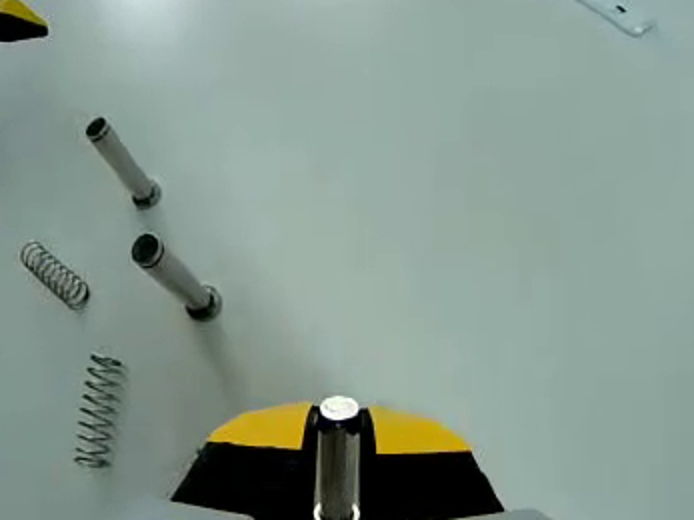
I want to know how far the spot at pixel (631, 295) is from the camera.
1. 0.47 metres
2. 0.29 metres
3. 0.18 metres
Answer: 3. 0.18 metres
From where the camera is, is the spot at pixel (159, 195) the more distant one compared to the spot at pixel (81, 97)?
1. Yes
2. No
Answer: 2. No
The spot at pixel (563, 99) from the spot at pixel (159, 195), distance?
1. 0.45 metres
2. 0.25 metres
Answer: 2. 0.25 metres
What's the spatial distance between the spot at pixel (631, 295) and the spot at pixel (113, 225)?
1. 0.76 metres
2. 0.45 metres
3. 0.27 metres
4. 1.28 metres
Answer: 3. 0.27 metres
I'd like the distance from the camera to the spot at pixel (333, 137).
1. 0.22 metres
2. 0.41 metres
Answer: 1. 0.22 metres
Estimate depth: the spot at pixel (113, 225).
1. 0.35 metres
2. 0.20 metres
Answer: 2. 0.20 metres
how far is the spot at pixel (323, 145) from the spot at pixel (81, 97) in real life
1. 0.19 metres
2. 0.11 metres
Answer: 1. 0.19 metres
